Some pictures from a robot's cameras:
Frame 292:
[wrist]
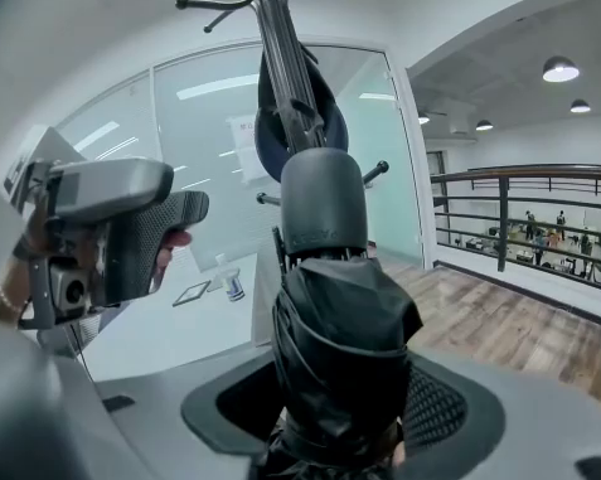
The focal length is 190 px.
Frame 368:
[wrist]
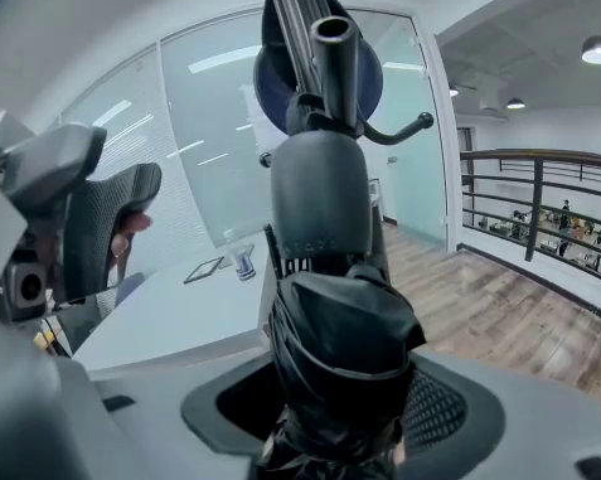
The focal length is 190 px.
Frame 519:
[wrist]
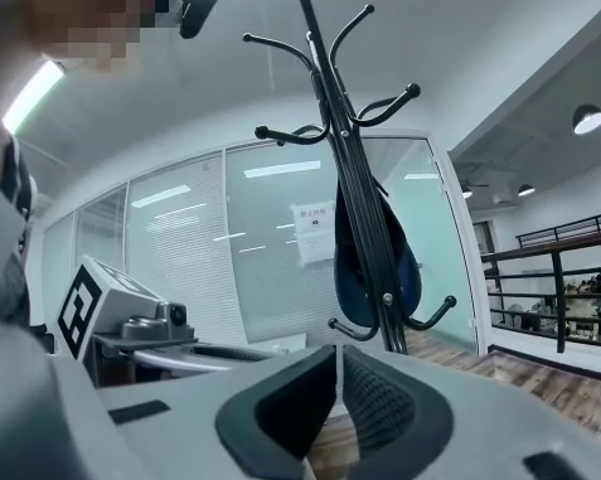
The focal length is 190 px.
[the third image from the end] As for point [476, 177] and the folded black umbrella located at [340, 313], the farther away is point [476, 177].
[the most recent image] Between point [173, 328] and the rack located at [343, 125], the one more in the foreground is point [173, 328].
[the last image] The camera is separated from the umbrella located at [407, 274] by twenty-seven centimetres.
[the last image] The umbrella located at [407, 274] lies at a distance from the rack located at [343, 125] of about twenty-six centimetres.
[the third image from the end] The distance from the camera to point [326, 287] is eight centimetres.
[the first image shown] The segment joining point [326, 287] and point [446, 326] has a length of one hundred forty-six centimetres.
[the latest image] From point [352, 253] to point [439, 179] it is one hundred ninety-two centimetres.
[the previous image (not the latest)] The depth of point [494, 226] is one hundred sixty-seven centimetres.
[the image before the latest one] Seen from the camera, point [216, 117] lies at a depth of one hundred eleven centimetres.
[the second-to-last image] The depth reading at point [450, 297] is one hundred seven centimetres.
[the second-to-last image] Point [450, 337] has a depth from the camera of eighty-two centimetres.
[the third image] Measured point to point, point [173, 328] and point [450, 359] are two hundred twenty-three centimetres apart.
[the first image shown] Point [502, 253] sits one hundred six centimetres from the camera.
